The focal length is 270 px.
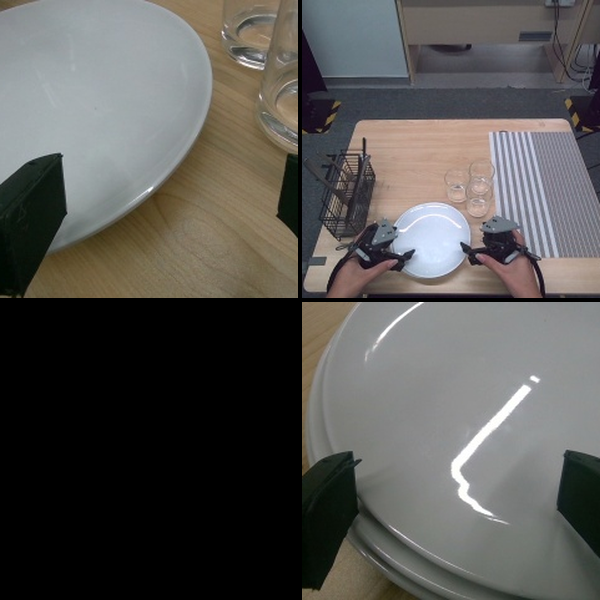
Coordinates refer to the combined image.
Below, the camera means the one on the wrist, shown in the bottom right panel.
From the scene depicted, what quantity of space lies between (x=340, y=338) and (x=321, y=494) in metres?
0.114

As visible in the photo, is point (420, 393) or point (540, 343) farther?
point (540, 343)

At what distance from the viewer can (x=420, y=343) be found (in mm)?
162

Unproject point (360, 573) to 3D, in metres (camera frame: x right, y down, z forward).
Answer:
(-0.039, 0.053, 0.114)

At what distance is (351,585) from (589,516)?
0.318 feet

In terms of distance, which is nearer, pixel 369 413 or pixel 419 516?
pixel 419 516

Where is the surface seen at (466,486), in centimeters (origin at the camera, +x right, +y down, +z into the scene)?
(0.6, 1.4, 10.9)

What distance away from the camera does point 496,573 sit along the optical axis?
8.9 centimetres

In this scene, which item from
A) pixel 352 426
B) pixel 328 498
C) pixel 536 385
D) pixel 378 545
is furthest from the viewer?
pixel 536 385

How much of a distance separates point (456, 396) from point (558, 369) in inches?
2.44

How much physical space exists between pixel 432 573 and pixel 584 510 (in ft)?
0.172

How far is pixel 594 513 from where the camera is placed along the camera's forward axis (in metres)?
0.084

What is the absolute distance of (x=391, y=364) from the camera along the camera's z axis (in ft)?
0.499

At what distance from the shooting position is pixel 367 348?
15.6 cm

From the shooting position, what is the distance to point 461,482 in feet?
0.362

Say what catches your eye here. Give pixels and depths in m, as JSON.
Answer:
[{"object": "white plate", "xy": [512, 395], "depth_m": 0.143}]

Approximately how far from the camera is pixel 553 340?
0.168 m

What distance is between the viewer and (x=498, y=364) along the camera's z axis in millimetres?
157
